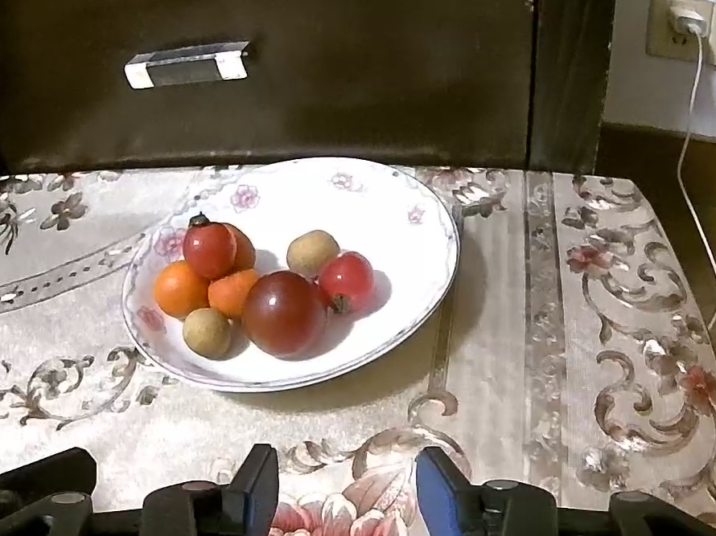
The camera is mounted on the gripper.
what's the camera-frame offset from the small red tomato at (347,276) to the small tan round fruit at (205,331) (left/right, up/down, forward/back)?
6.9 centimeters to the left, 2.7 centimeters down and 0.7 centimeters back.
How far should the white flowered plate at (379,211) move left/right, up/down and forward/back, in the camera's frame, to reach where the small red tomato at (347,276) is?
1.8 centimeters to the left, 4.2 centimeters down and 5.5 centimeters back.
Does the white flowered plate at (379,211) span more than 10 centimeters in width? Reply YES or NO.
YES.
